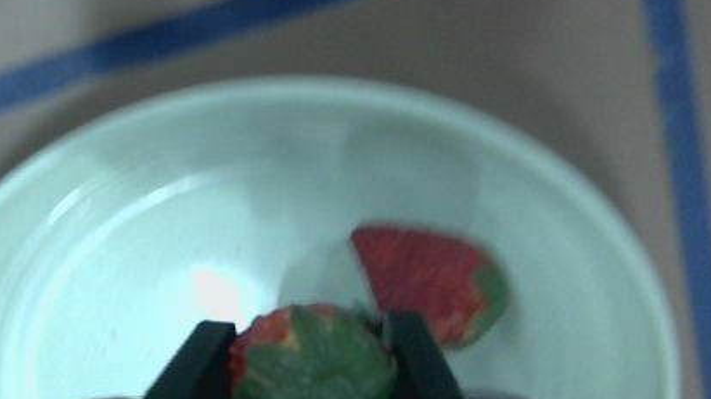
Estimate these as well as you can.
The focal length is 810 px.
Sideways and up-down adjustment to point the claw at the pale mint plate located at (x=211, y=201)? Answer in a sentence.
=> Correction is 22 millimetres to the left and 19 millimetres up.
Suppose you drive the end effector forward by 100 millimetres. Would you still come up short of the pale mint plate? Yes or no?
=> no
